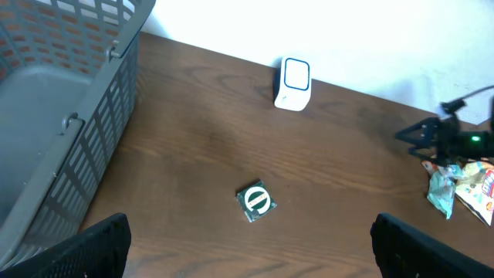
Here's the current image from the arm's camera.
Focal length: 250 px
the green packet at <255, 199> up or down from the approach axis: down
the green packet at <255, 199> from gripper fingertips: 0.434 meters
